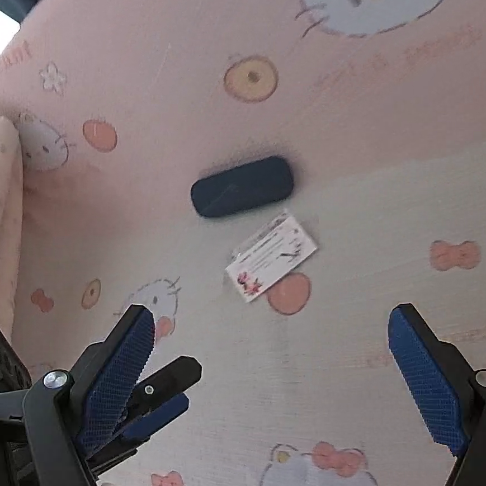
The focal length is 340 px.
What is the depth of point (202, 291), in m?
0.462
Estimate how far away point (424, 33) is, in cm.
33.4
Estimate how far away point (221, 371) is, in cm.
38.4
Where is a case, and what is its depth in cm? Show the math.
Position in the image: (243, 187)
Opposite edges: (236, 165), (250, 211)
Apparent size = sqrt((250 - 236)^2 + (211 - 165)^2) = 48 px
Physical size: about 6.7 cm
Depth = focal length * physical size / apparent size = 340 * 6.7 / 48 = 47.5 cm
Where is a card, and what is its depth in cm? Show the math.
Position in the image: (271, 256)
Opposite edges: (234, 286), (303, 228)
Apparent size = sqrt((303 - 234)^2 + (286 - 228)^2) = 90 px
Physical size: about 11.4 cm
Depth = focal length * physical size / apparent size = 340 * 11.4 / 90 = 43.1 cm
